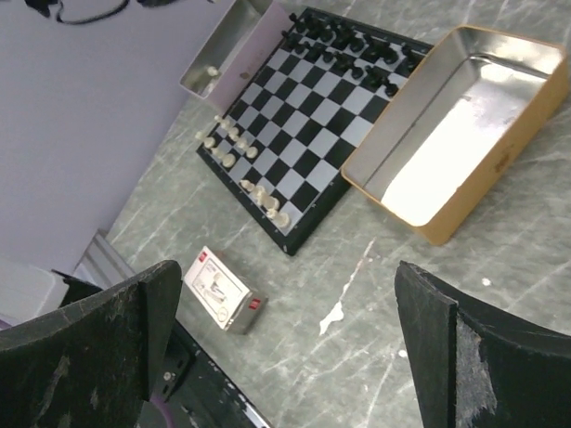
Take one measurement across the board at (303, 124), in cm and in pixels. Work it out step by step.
True span ≈ 28.1 cm
Edges: (244, 207), (374, 27)
Span in pixels = √((374 - 244)² + (207 - 27)²) = 222 px
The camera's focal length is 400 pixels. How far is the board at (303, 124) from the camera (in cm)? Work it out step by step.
Distance = focal length × true span / span in pixels = 400 × 28.1 / 222 = 50.6 cm
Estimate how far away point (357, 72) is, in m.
0.484
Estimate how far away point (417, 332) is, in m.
0.120
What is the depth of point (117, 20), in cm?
65.2
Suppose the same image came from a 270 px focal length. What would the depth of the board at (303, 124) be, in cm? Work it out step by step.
Distance = focal length × true span / span in pixels = 270 × 28.1 / 222 = 34.2 cm
